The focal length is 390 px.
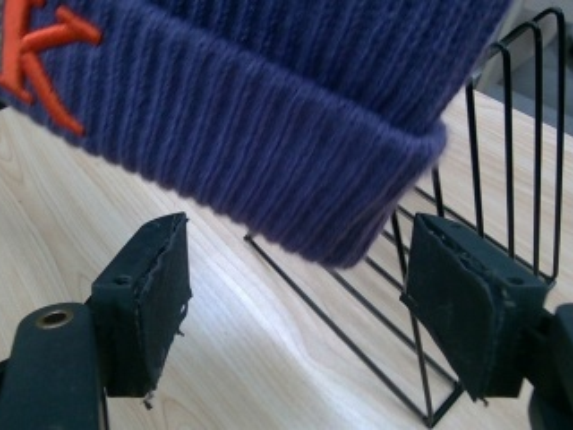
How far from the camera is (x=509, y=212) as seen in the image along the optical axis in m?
0.291

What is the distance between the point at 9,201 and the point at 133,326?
38.2 cm

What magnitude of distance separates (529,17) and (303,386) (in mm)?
1504

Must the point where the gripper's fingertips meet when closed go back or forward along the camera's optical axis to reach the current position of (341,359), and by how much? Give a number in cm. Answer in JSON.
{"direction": "forward", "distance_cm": 15.9}

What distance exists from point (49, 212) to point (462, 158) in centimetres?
40.6

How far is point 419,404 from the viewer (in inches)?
10.03

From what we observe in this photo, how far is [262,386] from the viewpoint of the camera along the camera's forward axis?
0.853 ft

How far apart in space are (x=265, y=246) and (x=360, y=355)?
0.116m

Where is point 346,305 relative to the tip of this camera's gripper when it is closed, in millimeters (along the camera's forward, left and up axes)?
(185, -42, -60)

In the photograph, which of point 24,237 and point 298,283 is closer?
point 298,283

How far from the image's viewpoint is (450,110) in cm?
44.7

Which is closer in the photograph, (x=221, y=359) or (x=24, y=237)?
(x=221, y=359)

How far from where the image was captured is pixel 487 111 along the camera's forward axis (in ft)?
1.466

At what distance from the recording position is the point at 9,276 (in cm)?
30.8

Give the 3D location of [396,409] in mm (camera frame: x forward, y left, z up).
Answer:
(252, -71, -125)

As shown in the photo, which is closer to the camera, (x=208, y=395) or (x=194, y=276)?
(x=208, y=395)

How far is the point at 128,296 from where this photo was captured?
0.063m

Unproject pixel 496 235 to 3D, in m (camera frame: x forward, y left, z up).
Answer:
(0.340, -0.179, -0.018)

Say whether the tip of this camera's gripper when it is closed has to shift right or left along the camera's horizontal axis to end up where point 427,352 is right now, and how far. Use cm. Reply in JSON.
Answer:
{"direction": "right", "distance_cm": 9.5}

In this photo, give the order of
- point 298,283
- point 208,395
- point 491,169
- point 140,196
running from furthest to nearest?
point 491,169, point 140,196, point 298,283, point 208,395

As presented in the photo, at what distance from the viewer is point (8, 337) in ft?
0.907

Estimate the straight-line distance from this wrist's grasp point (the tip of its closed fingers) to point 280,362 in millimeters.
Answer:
183

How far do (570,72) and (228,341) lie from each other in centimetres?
177.4

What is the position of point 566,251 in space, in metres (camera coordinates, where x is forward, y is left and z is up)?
(0.331, -0.231, -0.030)

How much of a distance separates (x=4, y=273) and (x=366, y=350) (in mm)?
297

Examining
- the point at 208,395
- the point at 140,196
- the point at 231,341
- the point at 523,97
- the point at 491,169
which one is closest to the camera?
the point at 208,395

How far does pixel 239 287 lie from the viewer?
306 mm
